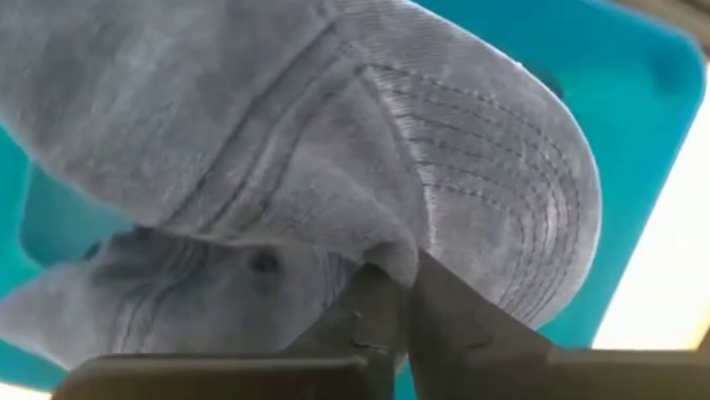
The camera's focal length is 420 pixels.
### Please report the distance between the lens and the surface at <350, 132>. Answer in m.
It's about 0.106 meters away.

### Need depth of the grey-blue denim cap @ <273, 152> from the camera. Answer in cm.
That's 10.6 centimeters.

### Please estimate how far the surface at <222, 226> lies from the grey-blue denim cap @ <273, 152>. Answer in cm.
Somewhere around 2.4 centimeters.

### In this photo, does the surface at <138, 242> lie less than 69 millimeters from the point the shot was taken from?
No

